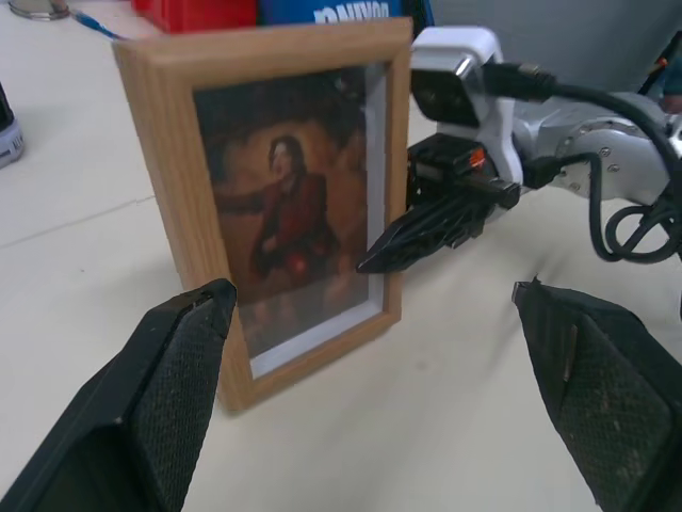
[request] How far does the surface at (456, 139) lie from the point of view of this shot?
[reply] Around 24.0 cm
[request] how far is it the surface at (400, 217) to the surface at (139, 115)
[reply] Around 12.7 cm
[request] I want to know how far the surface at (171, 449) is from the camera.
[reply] Around 6.7 cm
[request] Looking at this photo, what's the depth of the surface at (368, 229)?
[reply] Around 21.8 cm
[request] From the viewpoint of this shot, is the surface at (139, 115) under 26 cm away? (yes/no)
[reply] Yes
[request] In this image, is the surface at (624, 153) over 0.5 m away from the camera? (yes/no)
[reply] No
